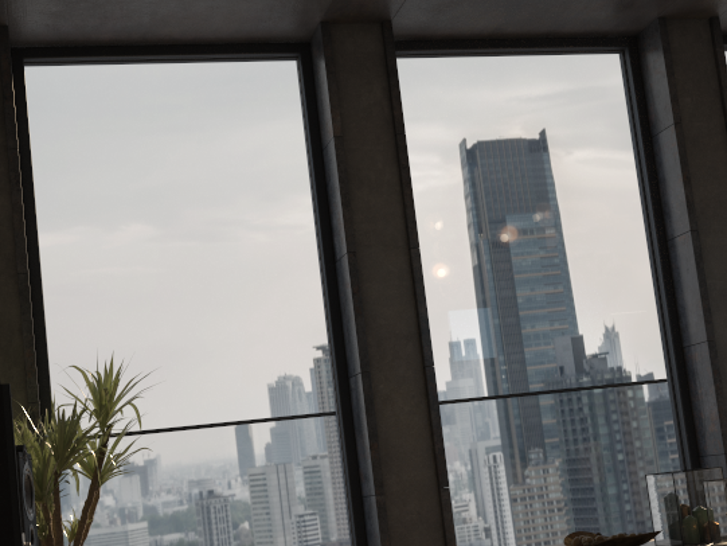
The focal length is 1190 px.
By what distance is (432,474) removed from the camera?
19.1 feet

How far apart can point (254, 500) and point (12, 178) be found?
1.94m

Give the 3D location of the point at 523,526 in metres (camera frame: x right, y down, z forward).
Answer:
(0.84, 1.33, 6.16)

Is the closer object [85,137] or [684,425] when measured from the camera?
[85,137]

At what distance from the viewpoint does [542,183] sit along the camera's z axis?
6.58m

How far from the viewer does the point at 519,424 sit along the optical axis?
247 inches

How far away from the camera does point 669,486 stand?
4142 mm

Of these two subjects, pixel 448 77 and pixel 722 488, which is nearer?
pixel 722 488

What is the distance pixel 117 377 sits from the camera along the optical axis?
16.1ft

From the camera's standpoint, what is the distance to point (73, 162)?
19.5 ft

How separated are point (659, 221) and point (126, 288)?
2.95m

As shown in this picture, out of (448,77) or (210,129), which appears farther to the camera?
(448,77)

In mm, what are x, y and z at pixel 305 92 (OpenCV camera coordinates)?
(-304, -946, 6293)

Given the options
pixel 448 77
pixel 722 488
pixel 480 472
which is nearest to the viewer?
pixel 722 488

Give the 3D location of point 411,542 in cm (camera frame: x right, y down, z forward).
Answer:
(24, 131, 572)

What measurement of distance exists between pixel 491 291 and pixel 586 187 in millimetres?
838

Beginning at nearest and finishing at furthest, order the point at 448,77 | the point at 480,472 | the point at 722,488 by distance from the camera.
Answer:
the point at 722,488, the point at 480,472, the point at 448,77

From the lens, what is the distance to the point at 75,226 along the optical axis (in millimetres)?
5888

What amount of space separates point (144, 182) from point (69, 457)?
5.86ft

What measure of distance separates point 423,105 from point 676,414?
2.18 metres

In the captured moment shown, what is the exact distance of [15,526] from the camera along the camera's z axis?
1780 millimetres

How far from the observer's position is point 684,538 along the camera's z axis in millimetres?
4080

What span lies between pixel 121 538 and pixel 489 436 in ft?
6.43
